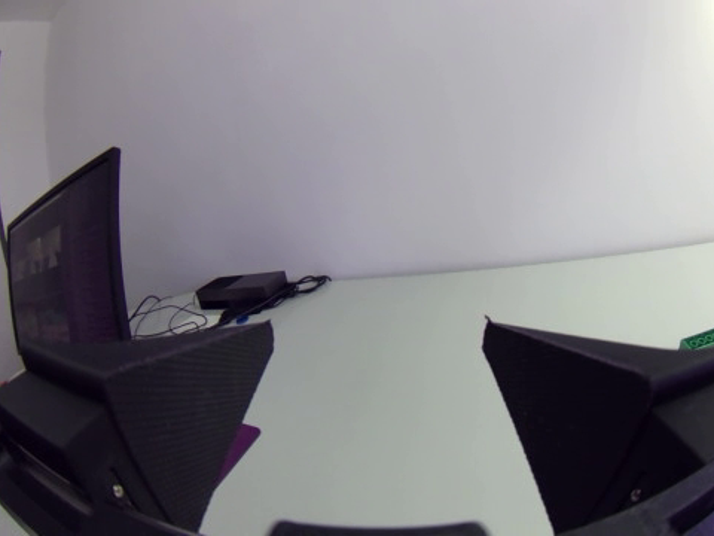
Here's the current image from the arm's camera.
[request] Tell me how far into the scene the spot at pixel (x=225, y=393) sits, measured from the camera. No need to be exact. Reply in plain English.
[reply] Somewhere near 8 centimetres.
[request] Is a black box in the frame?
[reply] yes
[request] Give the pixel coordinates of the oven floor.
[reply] I can't see the oven floor here.
